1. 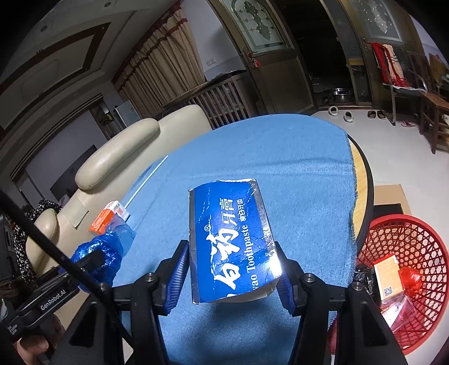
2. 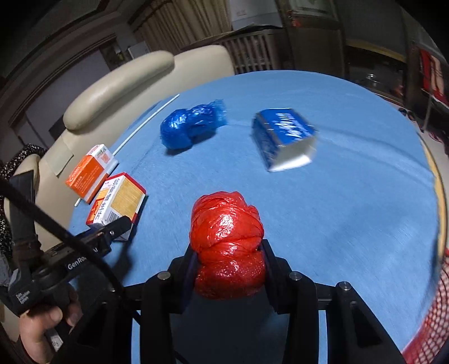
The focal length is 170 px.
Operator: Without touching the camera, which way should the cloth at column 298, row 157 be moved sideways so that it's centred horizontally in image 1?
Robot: left
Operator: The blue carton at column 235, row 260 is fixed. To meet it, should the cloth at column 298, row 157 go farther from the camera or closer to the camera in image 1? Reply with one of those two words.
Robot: closer
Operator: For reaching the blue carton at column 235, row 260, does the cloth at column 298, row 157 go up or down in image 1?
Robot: down
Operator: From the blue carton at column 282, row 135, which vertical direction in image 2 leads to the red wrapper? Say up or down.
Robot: down
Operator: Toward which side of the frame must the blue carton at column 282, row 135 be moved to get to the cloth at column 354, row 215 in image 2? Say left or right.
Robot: right
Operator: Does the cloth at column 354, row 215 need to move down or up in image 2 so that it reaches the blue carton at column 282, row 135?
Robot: up
